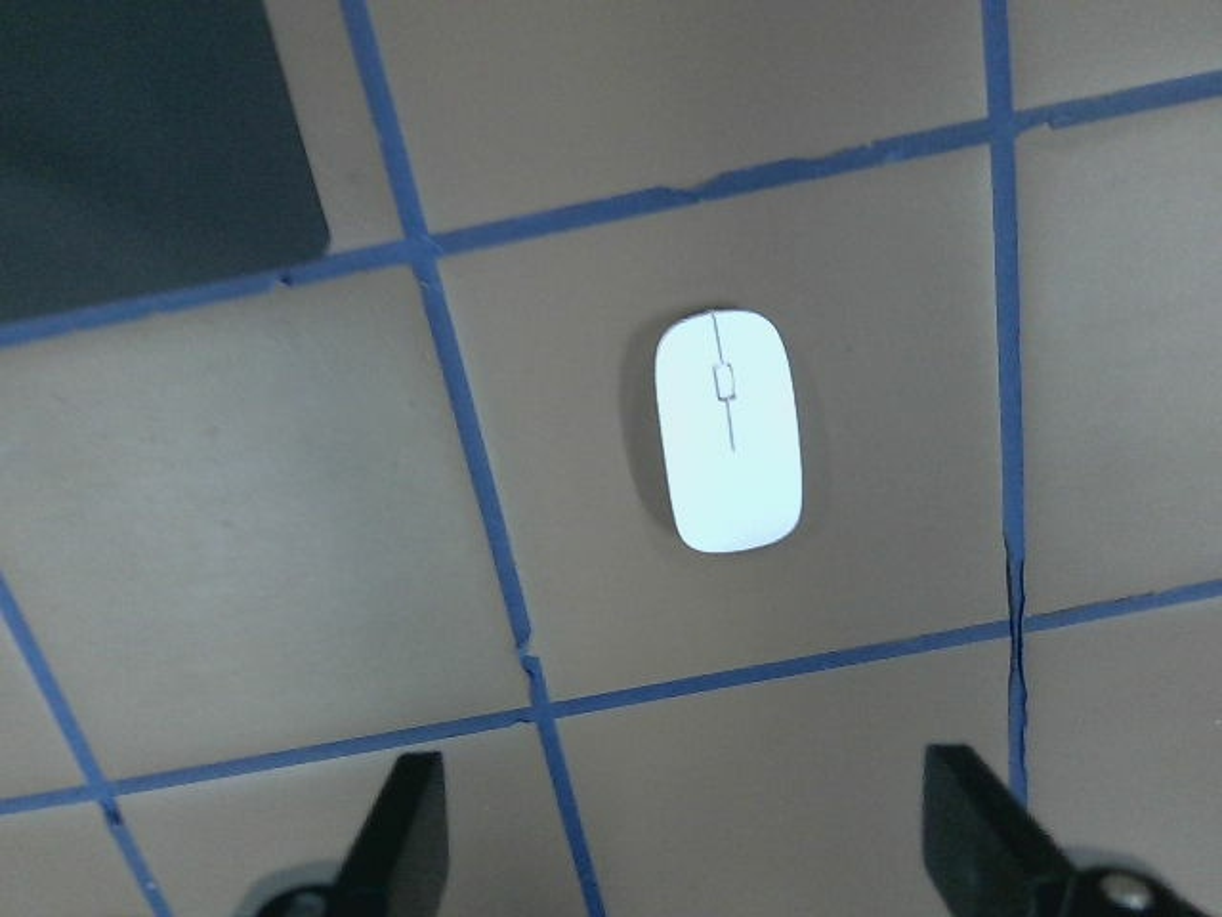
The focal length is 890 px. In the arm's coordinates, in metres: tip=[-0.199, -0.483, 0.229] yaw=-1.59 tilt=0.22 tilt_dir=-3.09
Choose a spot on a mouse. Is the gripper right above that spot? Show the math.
Mouse: pixel (722, 381)
Going straight down, the gripper lands at: (632, 410)
Offset right in the image ≈ 0.038 m
Offset up in the image ≈ 0.017 m
Image right, in the arm's axes = (cos(yaw), sin(yaw)) = (cos(-1.59), sin(-1.59)) = (-0.019, -1.000)
Image up, in the arm's axes = (-sin(yaw), cos(yaw)) = (1.000, -0.019)
Move = offset right × image right + offset up × image up = 0.038 × (-0.019, -1.000) + 0.017 × (1.000, -0.019) = (0.016, -0.038) m
Goal = tip + move = (-0.199, -0.483) + (0.016, -0.038) = (-0.183, -0.521) m
Distance to move = √(0.016² + (-0.038)²) = 0.041 m
Lined up (within 0.02 m)? 0.041 ≥ 0.02, so no
